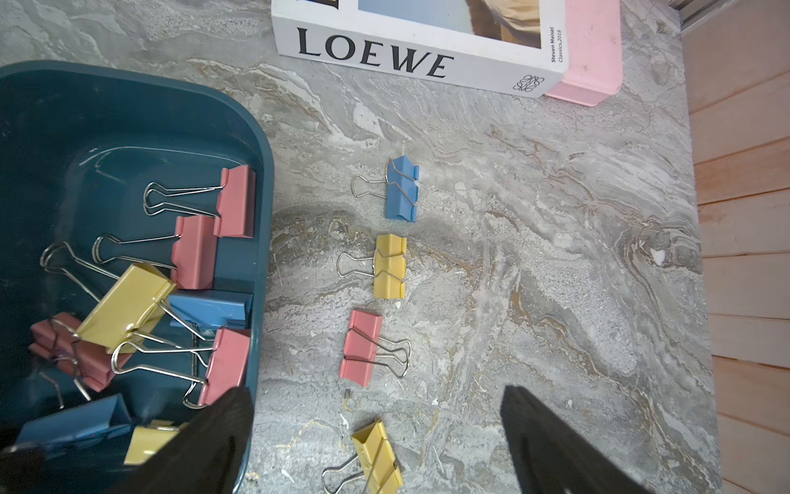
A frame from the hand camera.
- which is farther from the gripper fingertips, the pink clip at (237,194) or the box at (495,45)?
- the box
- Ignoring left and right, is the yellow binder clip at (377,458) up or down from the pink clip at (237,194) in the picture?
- down
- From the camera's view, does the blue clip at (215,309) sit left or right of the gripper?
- left
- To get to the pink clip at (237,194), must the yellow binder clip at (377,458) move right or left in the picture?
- left
